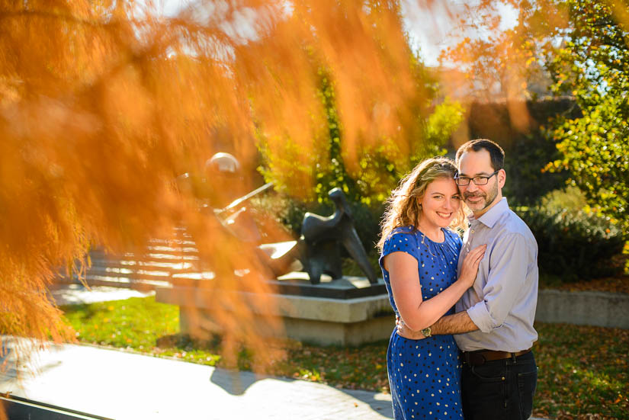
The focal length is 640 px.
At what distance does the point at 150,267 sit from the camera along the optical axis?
1.31m

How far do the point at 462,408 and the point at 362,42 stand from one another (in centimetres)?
225

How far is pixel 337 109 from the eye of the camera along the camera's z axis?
4.77 feet

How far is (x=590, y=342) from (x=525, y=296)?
7524 millimetres

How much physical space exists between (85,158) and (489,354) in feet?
7.55

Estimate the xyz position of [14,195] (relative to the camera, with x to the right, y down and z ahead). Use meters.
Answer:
(-0.58, -0.03, 1.23)

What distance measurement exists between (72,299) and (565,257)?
10922 mm

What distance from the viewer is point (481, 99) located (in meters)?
2.81

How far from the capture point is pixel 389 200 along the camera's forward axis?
3.85 m

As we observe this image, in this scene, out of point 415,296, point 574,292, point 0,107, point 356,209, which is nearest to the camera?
point 0,107

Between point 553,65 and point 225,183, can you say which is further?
point 553,65

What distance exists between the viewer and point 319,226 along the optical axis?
9.76 metres

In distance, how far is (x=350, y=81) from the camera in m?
1.42

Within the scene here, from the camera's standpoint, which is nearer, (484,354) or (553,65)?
(484,354)

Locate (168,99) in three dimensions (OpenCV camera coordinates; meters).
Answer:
(-0.30, -0.23, 1.31)

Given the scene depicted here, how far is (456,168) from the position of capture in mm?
3125

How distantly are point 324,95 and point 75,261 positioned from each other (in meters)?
0.75

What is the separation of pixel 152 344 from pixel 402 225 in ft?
25.2

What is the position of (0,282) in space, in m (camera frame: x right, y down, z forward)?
(-0.74, 0.17, 1.51)

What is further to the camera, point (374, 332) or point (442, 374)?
point (374, 332)

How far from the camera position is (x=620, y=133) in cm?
734

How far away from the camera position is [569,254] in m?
12.3

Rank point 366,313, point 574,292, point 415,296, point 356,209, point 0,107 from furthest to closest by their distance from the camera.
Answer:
point 356,209
point 574,292
point 366,313
point 415,296
point 0,107
